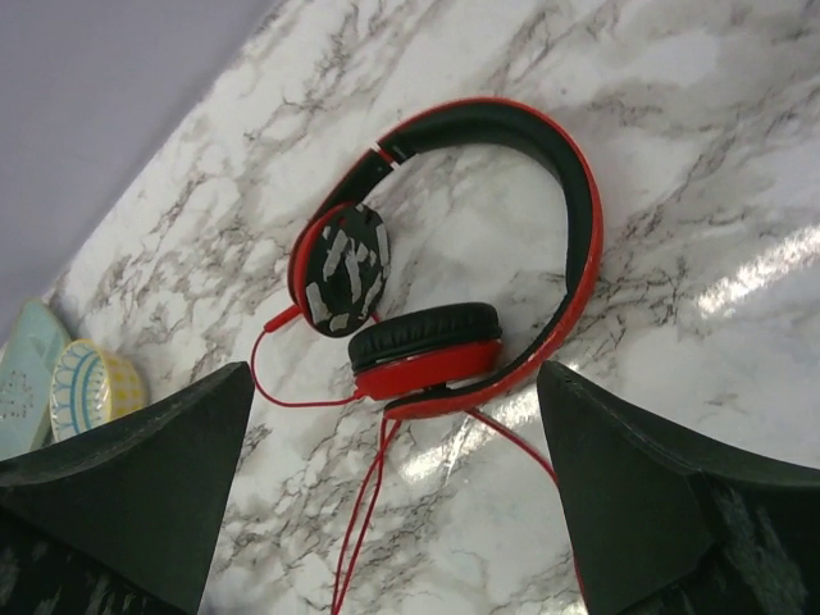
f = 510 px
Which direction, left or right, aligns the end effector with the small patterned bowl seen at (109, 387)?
Left
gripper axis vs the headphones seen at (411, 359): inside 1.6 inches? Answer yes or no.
No
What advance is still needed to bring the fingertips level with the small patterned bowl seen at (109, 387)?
16.3 centimeters
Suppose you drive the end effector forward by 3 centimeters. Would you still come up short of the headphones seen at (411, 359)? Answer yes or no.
Yes
